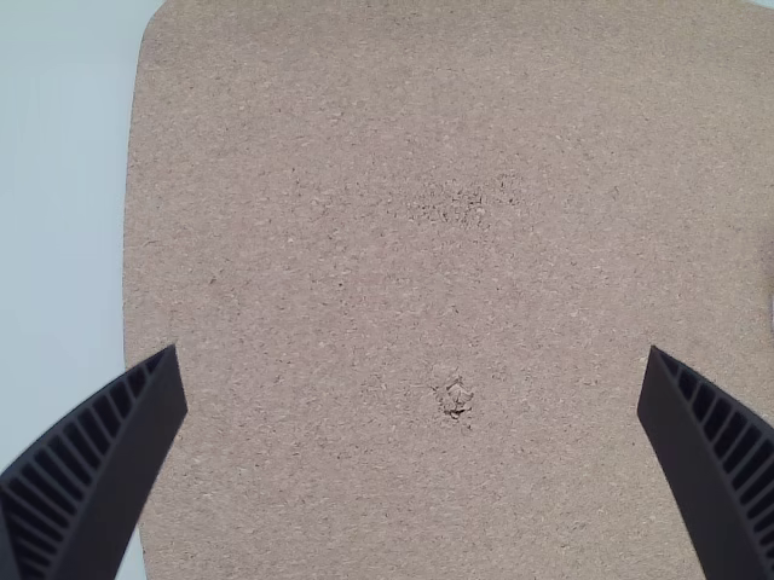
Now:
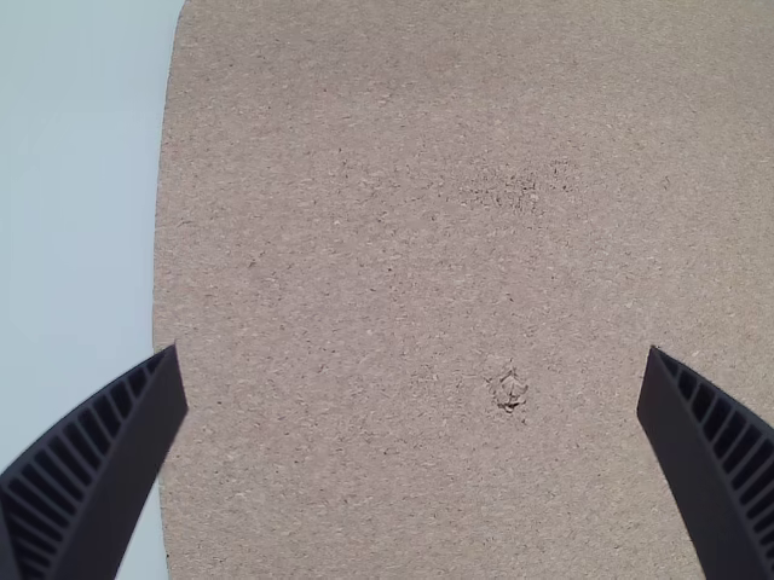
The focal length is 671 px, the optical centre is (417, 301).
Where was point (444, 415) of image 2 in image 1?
[393, 421]
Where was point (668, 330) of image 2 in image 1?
[613, 338]
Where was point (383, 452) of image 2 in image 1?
[337, 456]
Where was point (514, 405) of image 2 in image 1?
[460, 412]
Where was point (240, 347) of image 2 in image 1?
[203, 359]
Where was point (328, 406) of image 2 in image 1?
[284, 414]
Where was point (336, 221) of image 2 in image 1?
[290, 239]
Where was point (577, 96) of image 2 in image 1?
[526, 108]
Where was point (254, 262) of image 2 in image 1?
[215, 279]
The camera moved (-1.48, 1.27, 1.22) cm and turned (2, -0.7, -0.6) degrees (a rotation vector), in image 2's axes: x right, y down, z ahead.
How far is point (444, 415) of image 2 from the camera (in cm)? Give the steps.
Same point in image 1: (393, 421)
Lens distortion: small
With the camera's turn undone = (393, 421) rotated by (-2, 0.7, 0.6) degrees = (400, 445)
Disparity in x = 400 − 444 = -44 px
Pixels from centre = 400 − 417 = -17 px
Depth = (focal length × move right − pixels from centre × move ahead) ÷ disparity = (671 × (-1.48) − (-17) × 1.22) ÷ (-44) = (-993.08 − (-20.74)) ÷ (-44) = -972.34 ÷ (-44) = 22.1 cm
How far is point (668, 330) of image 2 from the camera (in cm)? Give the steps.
Same point in image 1: (613, 338)
Lens distortion: too large to triangulate
Depth by eye ≈ 23.1 cm
